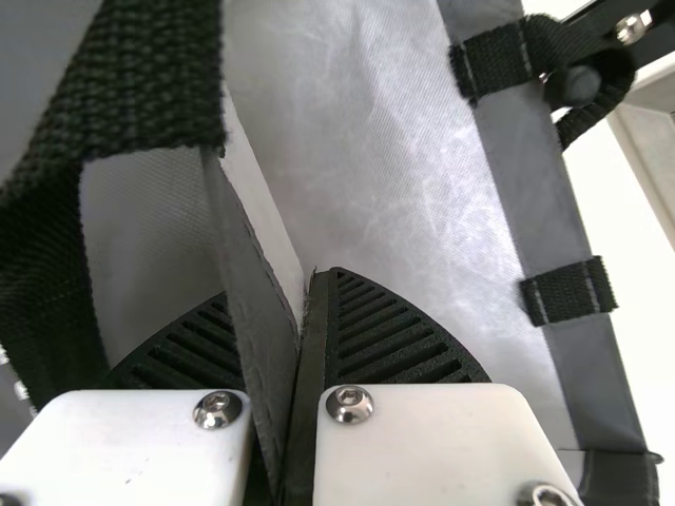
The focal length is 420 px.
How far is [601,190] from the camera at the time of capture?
15.67 inches

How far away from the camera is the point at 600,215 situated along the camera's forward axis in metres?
0.413

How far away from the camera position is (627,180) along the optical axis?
380mm

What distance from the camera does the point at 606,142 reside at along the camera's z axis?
370 mm

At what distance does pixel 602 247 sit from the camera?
432mm

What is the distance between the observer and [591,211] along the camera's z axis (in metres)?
0.415
